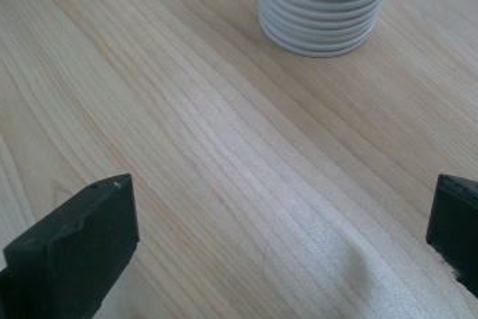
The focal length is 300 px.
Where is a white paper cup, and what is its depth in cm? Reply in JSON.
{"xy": [319, 28], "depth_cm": 15.9}
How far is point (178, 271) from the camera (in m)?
0.125
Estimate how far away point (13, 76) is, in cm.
17.2
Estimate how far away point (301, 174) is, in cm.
14.4
